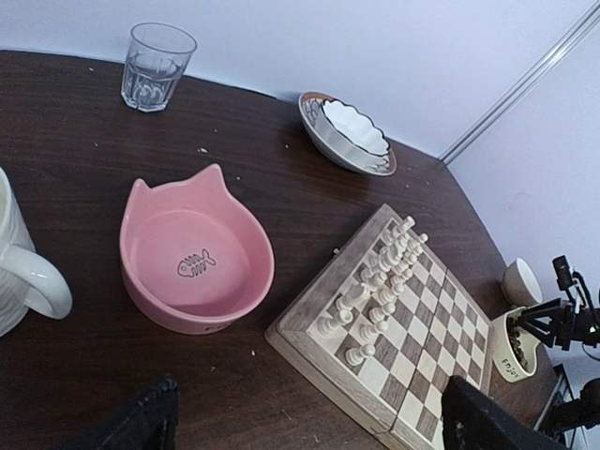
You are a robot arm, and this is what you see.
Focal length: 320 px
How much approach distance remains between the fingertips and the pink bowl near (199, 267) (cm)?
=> About 16 cm
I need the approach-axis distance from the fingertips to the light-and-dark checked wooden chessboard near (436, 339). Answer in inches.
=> About 8 in
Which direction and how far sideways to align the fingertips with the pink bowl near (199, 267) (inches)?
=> Left by 4 in
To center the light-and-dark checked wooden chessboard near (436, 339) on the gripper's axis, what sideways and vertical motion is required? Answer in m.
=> Right by 0.15 m, down by 0.17 m
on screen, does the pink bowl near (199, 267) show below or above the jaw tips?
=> Above
